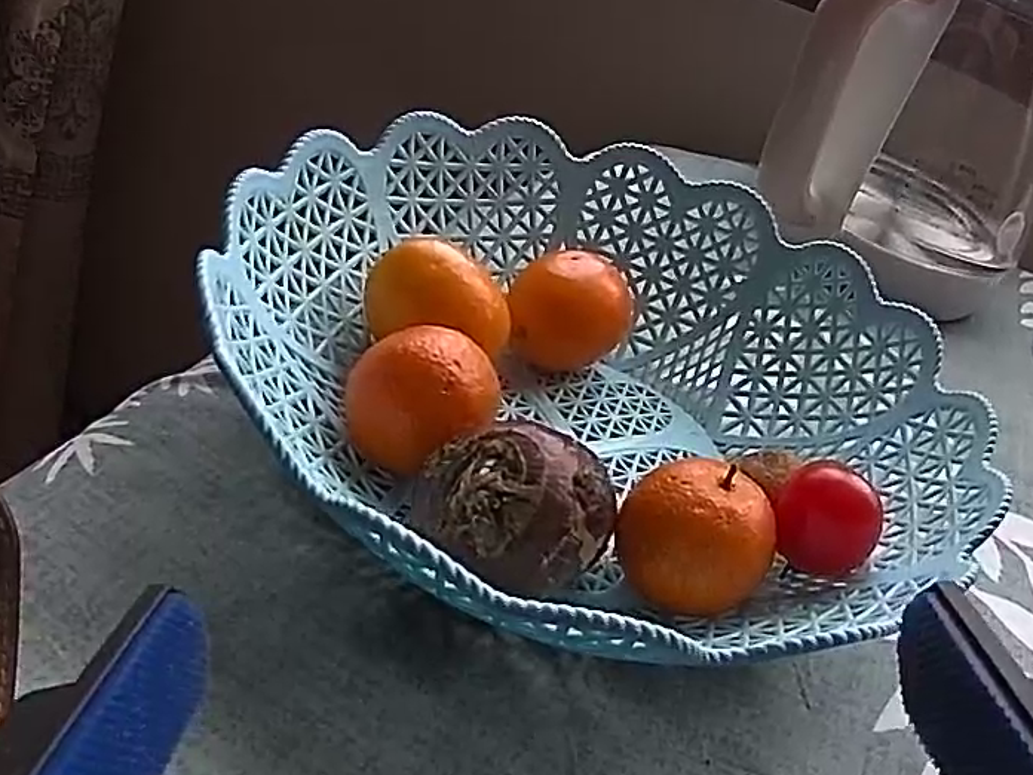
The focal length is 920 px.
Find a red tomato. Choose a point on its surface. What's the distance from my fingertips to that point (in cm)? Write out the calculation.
Where the fingertips would meet: pixel (544, 585), depth ~ 13.1 cm
Red tomato: pixel (830, 514), depth ~ 21.6 cm
Forward = object depth - fingertip depth = 21.6 - 13.1 = 8.5 cm
Right of the fingertips ~ 7.0 cm
Down from the fingertips ~ 0.7 cm
Distance = sqrt(forward**2 + right**2 + down**2) = sqrt(8.5**2 + 7.0**2 + 0.7**2) = 11.0 cm
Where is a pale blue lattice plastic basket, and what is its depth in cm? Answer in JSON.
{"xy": [763, 340], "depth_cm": 30.8}
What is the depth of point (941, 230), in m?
0.452
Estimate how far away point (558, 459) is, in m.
0.191
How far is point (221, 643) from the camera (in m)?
0.170
